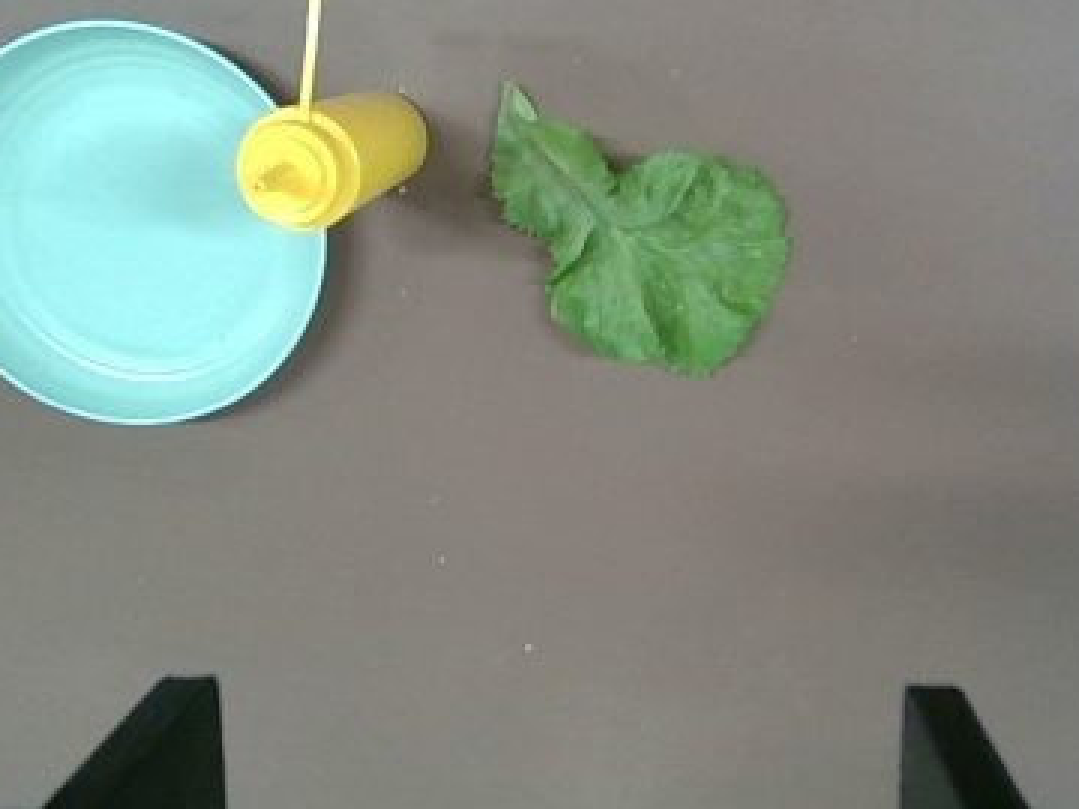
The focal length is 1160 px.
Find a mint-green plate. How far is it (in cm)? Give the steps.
Pixel: (97, 256)
Edge pixels: (37, 35), (194, 417)
Size in pixels = sqrt((194 - 37)**2 + (417 - 35)**2) = 413 px
Real size ~ 19.8 cm
Depth = focal length * real size / size in pixels = 1160 * 19.8 / 413 = 55.6 cm
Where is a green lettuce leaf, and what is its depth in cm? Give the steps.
Pixel: (672, 247)
Edge pixels: (500, 199), (771, 294)
Size in pixels = sqrt((771 - 500)**2 + (294 - 199)**2) = 287 px
Real size ~ 14.3 cm
Depth = focal length * real size / size in pixels = 1160 * 14.3 / 287 = 57.8 cm
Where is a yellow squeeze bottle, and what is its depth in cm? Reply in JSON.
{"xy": [313, 163], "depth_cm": 42.5}
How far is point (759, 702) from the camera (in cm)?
63.7
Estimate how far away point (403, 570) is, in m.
0.623
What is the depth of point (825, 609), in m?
0.625
